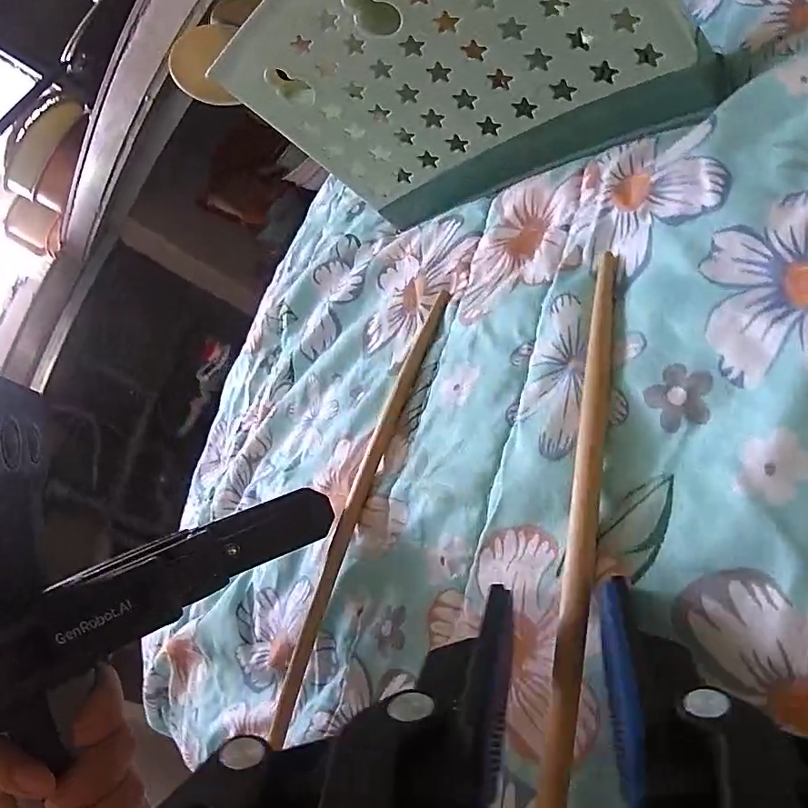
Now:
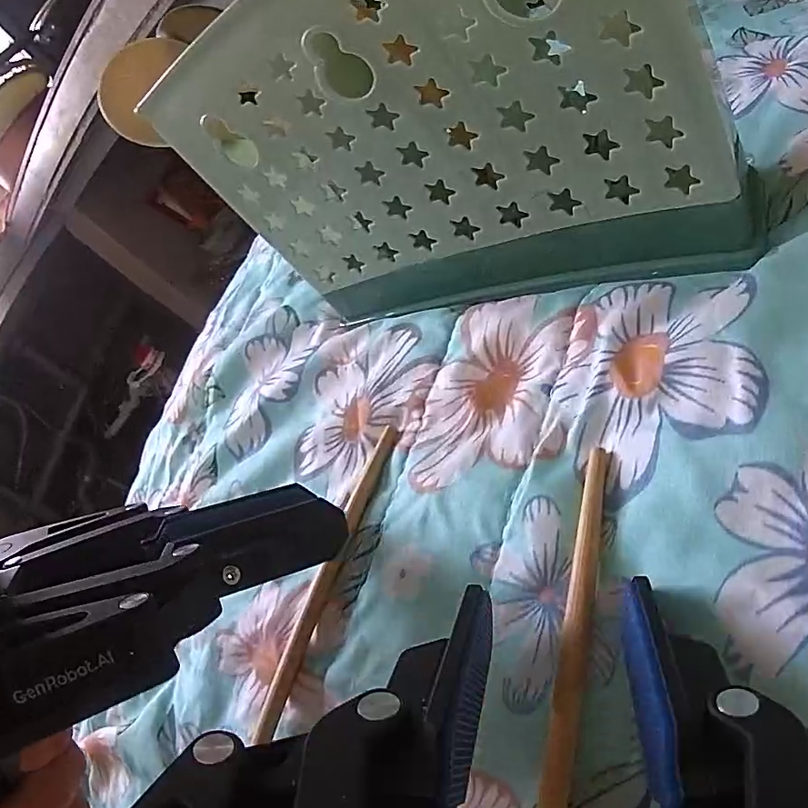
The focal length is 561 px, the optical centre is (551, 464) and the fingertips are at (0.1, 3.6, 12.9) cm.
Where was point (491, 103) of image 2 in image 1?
[492, 21]
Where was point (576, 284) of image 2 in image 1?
[584, 156]
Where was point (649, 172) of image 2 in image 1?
[622, 54]
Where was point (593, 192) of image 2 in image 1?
[583, 78]
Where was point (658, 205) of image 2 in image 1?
[635, 80]
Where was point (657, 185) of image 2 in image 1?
[631, 64]
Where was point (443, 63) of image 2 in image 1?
out of view
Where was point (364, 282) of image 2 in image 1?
[413, 191]
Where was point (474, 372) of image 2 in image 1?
[508, 232]
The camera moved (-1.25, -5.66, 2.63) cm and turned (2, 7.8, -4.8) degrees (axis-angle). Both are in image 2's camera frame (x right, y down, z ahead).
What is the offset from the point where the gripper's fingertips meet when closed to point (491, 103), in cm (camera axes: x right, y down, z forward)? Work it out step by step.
Same point in image 1: (492, 21)
Lens distortion: too large to triangulate
Estimated depth ≈ 12.9 cm
Right of the camera ≈ -1.6 cm
Down from the camera ≈ -9.8 cm
Offset = (right, down, depth) - fingertips = (-1.6, -9.8, 12.9) - (0.1, 3.6, 12.9) = (-1.7, -13.4, 0.0) cm
Between the fingers? no
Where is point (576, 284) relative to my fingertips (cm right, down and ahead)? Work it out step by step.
Same point in image 1: (584, 156)
Lens distortion: too large to triangulate
Estimated depth ≈ 17.4 cm
Right of the camera ≈ 0.8 cm
Down from the camera ≈ -5.8 cm
Offset = (right, down, depth) - fingertips = (0.8, -5.8, 17.4) - (0.1, 3.6, 12.9) = (0.7, -9.4, 4.5) cm
Between the fingers? no
